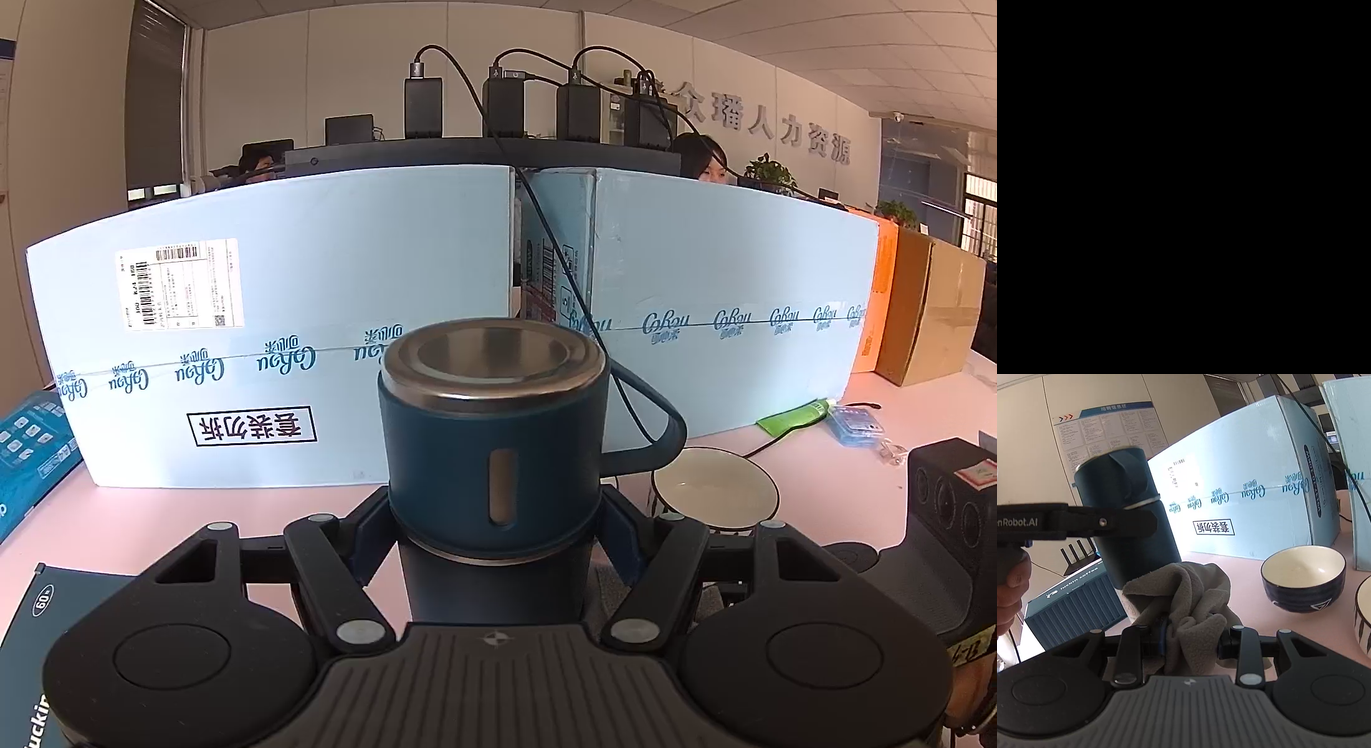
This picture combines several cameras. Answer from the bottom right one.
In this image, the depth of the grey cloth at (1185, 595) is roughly eleven centimetres.
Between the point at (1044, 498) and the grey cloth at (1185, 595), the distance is one hundred eighty-seven centimetres.
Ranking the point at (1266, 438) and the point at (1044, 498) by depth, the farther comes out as the point at (1044, 498).
